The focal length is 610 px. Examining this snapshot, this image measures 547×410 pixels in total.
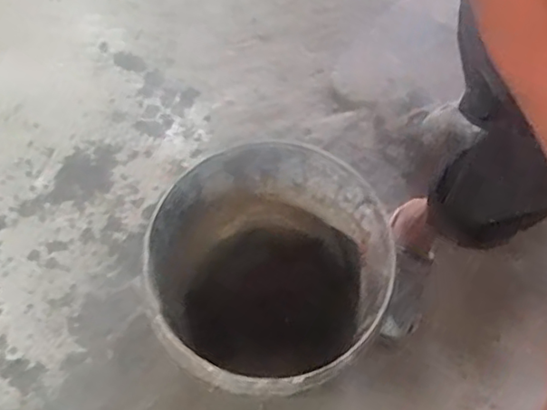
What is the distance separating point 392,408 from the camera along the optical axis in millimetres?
1041

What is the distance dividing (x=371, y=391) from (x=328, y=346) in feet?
0.362

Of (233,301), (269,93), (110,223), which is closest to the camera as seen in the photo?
(233,301)

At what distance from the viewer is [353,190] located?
0.810 m

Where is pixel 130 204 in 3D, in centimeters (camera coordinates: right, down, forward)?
(-27.6, -0.2, 118.8)

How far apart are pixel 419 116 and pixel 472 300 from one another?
1.213 feet

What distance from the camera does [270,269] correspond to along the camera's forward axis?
102.6cm

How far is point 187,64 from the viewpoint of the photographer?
4.352 feet

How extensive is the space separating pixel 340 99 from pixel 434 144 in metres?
0.215

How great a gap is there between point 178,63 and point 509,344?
2.853ft

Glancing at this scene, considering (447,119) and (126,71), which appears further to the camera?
(126,71)

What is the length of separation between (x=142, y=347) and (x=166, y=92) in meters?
0.535

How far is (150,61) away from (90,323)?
577mm

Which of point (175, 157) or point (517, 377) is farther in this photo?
point (175, 157)

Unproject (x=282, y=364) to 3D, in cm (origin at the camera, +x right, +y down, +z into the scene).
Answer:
(1.5, 26.9, 103.3)

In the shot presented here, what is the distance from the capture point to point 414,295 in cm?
100.9

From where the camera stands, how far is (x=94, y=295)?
1118 mm

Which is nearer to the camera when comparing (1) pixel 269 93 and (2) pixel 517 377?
(2) pixel 517 377

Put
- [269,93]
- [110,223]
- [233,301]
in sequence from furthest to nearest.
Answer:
[269,93]
[110,223]
[233,301]

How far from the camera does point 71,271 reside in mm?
1132

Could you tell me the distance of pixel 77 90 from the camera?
4.286 ft

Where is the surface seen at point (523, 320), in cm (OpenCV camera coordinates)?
(44.2, 20.5, 107.9)

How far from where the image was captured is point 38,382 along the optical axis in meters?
1.050
